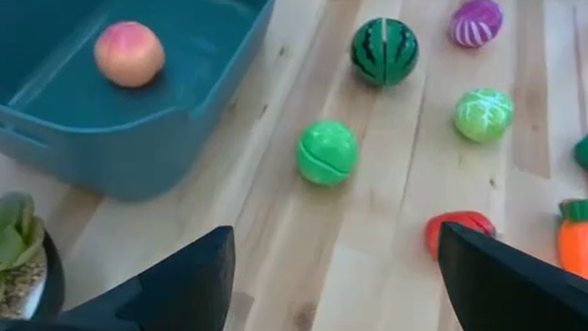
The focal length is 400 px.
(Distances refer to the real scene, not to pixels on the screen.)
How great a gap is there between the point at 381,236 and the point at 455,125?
14.9cm

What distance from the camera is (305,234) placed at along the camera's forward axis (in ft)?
1.023

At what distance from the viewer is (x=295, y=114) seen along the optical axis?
37.0cm

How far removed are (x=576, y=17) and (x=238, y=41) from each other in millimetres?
451

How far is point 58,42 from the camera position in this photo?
35.3 centimetres

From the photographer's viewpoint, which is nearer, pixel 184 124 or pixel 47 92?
pixel 184 124

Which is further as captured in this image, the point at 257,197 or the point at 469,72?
the point at 469,72

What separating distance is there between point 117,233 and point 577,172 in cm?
41.8

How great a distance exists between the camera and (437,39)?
1.498 feet

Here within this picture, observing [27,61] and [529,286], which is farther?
[27,61]

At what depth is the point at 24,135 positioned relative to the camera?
0.751 feet

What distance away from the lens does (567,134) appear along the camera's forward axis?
0.411 metres

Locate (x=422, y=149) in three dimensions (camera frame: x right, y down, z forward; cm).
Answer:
(11.9, -1.5, 37.2)

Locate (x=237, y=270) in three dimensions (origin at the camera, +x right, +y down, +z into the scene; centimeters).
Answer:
(-4.1, 7.6, 29.0)

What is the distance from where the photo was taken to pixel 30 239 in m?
0.209

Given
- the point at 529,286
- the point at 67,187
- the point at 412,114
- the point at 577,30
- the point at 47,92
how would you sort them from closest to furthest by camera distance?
the point at 529,286 < the point at 67,187 < the point at 47,92 < the point at 412,114 < the point at 577,30

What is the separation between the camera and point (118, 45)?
324mm

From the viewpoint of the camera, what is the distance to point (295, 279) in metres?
0.293

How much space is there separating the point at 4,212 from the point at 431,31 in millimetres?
437

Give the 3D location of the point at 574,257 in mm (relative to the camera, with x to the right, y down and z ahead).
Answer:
(219, 72, 307)

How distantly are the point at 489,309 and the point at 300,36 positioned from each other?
38.2cm

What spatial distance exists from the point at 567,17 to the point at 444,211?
37.3 centimetres

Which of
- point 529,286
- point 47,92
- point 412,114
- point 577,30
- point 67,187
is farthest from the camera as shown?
point 577,30
